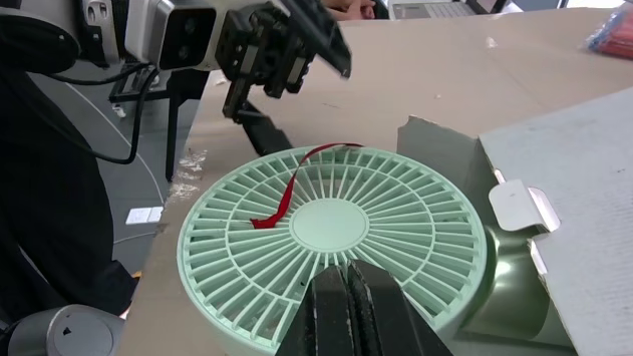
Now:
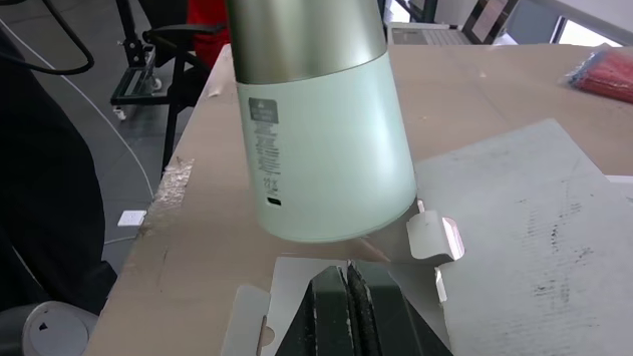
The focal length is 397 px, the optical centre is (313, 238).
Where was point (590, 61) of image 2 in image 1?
[611, 23]
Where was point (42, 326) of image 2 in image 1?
[66, 331]
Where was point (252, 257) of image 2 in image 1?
hidden
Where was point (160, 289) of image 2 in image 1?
hidden
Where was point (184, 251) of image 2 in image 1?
hidden
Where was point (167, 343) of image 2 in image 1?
[199, 343]
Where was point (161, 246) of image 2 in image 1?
hidden
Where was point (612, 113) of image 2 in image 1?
out of view
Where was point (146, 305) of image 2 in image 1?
[174, 305]
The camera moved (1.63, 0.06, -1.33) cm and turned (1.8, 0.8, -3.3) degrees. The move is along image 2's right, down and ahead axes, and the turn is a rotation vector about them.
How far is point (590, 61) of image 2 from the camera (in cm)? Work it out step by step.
Same point in image 1: (611, 23)
Lens distortion: small
Without the rotation = (611, 23) rotated by (-1.8, -0.8, 3.3) degrees = (609, 58)
Shift in x = 609 - 590 = 19 px
Pixels from centre = 609 - 313 = 296 px
Depth = (focal length × move right - pixels from centre × move ahead) / shift = (397 × 1.63 - 296 × (-1.33)) / 19 = (647.11 - (-393.68)) / 19 = 1040.79 / 19 = 54.8 cm
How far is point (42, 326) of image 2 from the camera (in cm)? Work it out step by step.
Same point in image 1: (66, 331)
Lens distortion: small
Without the rotation = (66, 331) rotated by (-1.8, -0.8, 3.3) degrees = (51, 330)
Shift in x = 51 - 42 = 9 px, too small to triangulate
Depth by eye ≈ 36.8 cm
